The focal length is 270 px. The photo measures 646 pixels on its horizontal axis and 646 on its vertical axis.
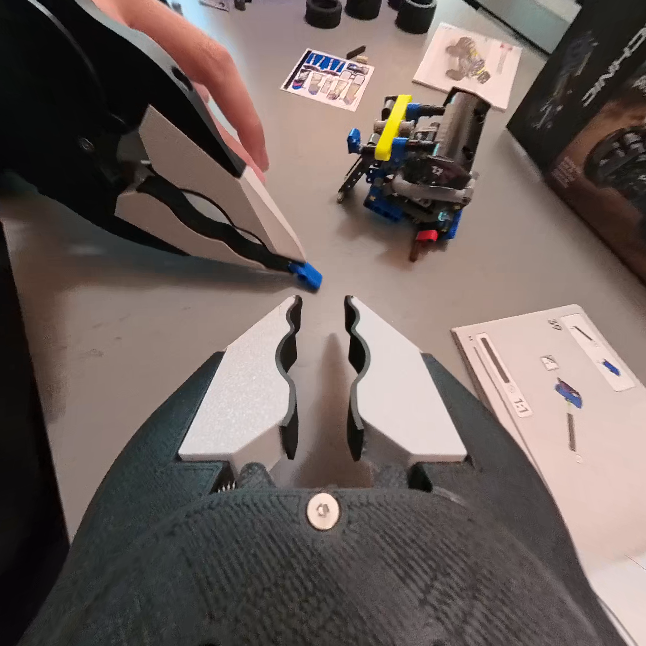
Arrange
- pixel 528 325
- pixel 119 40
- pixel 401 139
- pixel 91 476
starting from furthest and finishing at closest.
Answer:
pixel 528 325 > pixel 401 139 > pixel 91 476 > pixel 119 40

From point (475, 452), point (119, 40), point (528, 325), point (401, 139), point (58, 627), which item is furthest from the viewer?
point (528, 325)

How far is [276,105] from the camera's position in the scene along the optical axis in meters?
0.263

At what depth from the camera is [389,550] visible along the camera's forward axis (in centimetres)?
4.5

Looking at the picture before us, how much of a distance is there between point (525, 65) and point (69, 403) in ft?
1.821

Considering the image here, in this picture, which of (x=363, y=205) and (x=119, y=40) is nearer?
(x=119, y=40)

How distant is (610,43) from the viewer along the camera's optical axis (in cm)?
18.7

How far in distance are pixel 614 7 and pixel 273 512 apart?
346 mm

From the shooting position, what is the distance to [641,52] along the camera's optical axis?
175 mm

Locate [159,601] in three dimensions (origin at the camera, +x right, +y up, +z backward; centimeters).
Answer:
(-2.4, -4.1, -4.0)

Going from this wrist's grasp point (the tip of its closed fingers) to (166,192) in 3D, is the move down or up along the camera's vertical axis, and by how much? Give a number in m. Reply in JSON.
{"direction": "up", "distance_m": 0.054}

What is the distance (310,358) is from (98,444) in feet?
0.401

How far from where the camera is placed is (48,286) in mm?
175

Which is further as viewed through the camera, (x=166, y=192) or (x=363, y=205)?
(x=363, y=205)

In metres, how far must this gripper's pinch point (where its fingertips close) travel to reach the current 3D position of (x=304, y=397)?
0.061

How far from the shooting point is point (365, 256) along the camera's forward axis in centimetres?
20.4

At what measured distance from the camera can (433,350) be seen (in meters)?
0.180

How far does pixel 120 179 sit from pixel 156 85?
5.4 cm

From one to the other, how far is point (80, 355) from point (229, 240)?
0.366 feet

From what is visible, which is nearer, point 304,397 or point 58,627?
point 58,627

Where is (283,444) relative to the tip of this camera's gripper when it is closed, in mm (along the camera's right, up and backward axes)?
(-11, -47, 79)

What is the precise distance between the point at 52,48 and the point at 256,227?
89 mm

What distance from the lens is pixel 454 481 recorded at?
5.8 cm

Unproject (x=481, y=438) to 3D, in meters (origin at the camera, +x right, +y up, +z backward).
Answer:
(0.039, -0.028, -0.066)

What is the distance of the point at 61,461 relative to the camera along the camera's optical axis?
140 millimetres

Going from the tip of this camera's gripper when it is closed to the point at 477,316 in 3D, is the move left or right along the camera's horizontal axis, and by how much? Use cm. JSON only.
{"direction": "right", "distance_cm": 10.9}

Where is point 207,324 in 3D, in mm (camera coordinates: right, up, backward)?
(-74, -1, -174)
